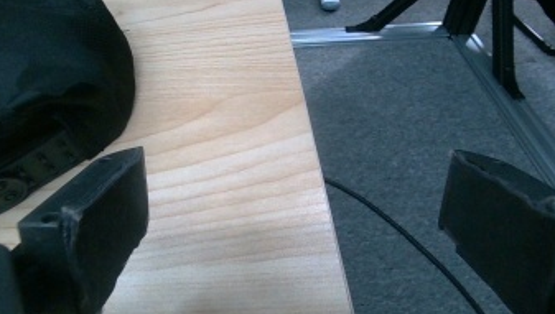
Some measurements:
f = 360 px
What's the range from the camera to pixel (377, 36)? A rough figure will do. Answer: approximately 129 centimeters
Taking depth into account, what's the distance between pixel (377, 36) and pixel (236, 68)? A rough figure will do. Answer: approximately 122 centimeters
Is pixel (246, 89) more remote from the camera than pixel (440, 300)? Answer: no
